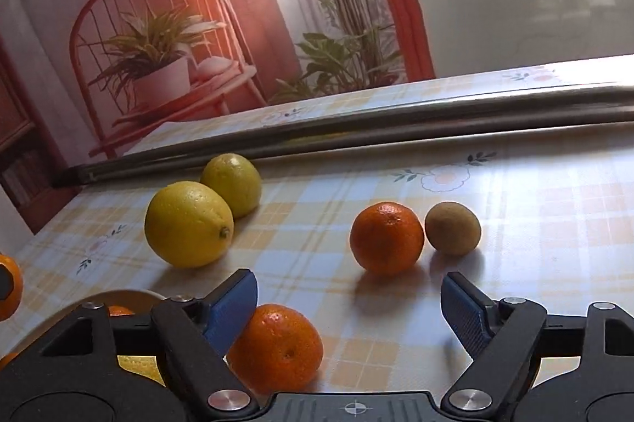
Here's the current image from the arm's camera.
What width must the gripper clear to close on the small orange at (386, 240)? I need it in centimeters.

about 3.5 cm

what is distance of the small orange at (386, 240) to the camera
I need it in centimeters.

about 18.7 cm

